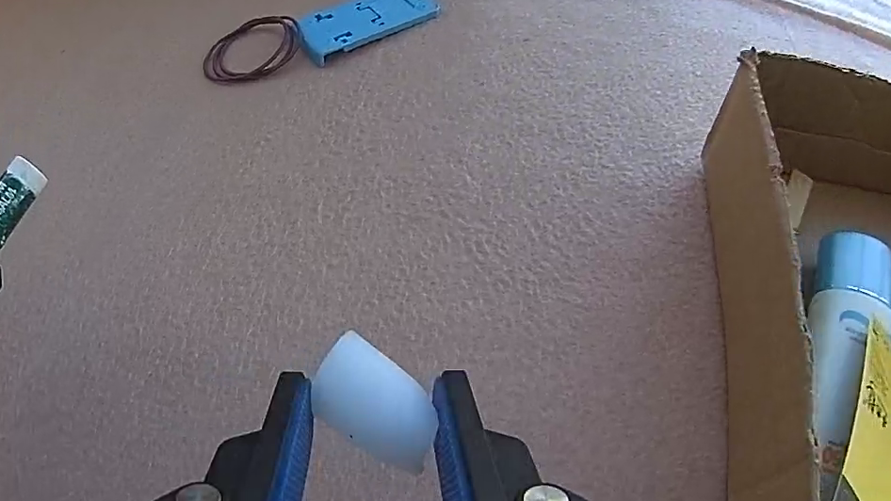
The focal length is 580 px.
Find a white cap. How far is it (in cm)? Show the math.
Position in the image: (373, 412)
Endpoints: (353, 441), (404, 370)
Apparent size = sqrt((404 - 353)^2 + (441 - 370)^2) = 87 px
True size: about 1.8 cm
Distance from the camera = focal length * true size / apparent size = 580 * 1.8 / 87 = 12.0 cm
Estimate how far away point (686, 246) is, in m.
0.213
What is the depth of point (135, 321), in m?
0.223
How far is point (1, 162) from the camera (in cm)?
29.0
